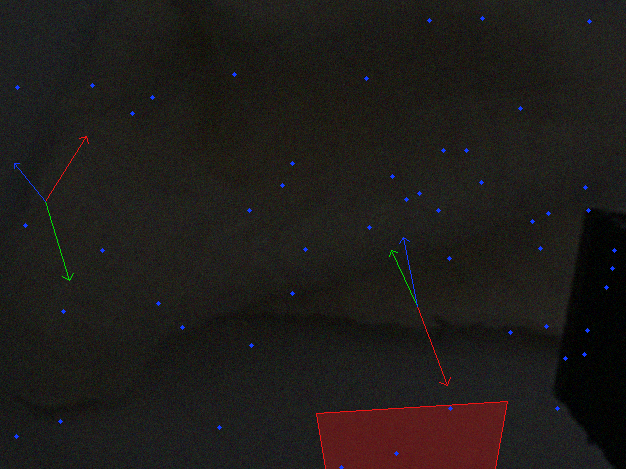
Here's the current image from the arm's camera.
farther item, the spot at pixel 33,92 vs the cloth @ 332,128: spot at pixel 33,92
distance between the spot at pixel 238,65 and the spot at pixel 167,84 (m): 0.037
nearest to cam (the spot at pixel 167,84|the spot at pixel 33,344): spot at pixel 33,344
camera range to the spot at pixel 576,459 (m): 0.188
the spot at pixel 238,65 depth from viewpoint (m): 0.188
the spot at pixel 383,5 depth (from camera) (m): 0.182
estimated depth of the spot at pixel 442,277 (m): 0.209
